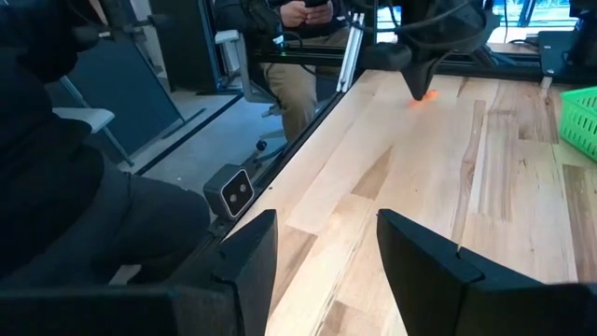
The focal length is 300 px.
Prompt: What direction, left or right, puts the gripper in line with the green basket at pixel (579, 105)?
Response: right

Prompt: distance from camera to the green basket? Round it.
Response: 14 in

